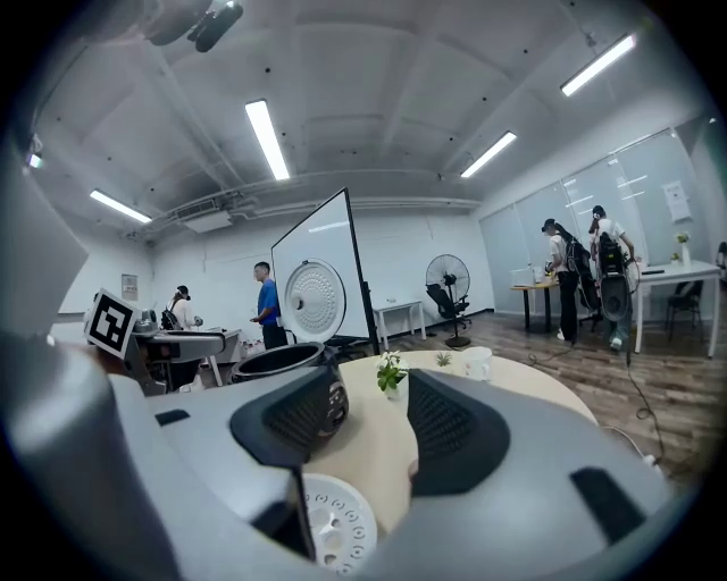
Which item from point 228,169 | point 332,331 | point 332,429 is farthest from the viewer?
point 228,169

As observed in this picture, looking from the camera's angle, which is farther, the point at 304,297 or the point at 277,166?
the point at 277,166

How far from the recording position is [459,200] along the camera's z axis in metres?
3.346

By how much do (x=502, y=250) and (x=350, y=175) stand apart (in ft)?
12.094

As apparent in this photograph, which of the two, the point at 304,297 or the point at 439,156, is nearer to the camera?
the point at 304,297

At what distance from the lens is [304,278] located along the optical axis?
1.762 ft

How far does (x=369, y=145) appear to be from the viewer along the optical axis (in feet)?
8.795

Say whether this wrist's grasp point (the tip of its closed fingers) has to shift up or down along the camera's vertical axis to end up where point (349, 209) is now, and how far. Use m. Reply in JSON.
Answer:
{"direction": "up", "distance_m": 0.493}

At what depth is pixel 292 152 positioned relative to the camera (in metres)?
2.357

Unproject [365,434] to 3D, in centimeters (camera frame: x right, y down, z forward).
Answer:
(-1.1, 36.9, 34.9)

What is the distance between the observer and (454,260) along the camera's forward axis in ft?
8.083

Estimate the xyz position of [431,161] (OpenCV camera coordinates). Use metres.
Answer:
(1.404, -2.852, 3.271)

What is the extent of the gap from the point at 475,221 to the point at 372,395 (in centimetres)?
480.1

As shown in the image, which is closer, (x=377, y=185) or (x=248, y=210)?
(x=248, y=210)

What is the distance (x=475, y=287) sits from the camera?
149.13 inches

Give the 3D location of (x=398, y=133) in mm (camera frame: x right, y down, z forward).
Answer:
(512, -2744, 2430)

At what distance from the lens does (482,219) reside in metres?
3.648

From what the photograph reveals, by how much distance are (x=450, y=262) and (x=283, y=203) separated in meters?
3.233

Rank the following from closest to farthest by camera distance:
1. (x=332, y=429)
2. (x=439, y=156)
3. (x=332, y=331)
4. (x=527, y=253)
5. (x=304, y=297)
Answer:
(x=332, y=429)
(x=332, y=331)
(x=304, y=297)
(x=527, y=253)
(x=439, y=156)

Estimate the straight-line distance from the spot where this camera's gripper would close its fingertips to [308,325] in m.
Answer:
0.466

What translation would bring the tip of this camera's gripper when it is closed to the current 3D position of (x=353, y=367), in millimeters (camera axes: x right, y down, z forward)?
(-70, 345, 689)

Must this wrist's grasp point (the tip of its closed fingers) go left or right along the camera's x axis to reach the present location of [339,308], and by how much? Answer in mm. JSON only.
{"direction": "left", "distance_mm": 78}

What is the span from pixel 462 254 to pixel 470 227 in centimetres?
84.4

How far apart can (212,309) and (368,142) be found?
4396mm

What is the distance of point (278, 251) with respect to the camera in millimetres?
1532

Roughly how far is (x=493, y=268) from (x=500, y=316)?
1.154 m

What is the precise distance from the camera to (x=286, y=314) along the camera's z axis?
0.562 metres
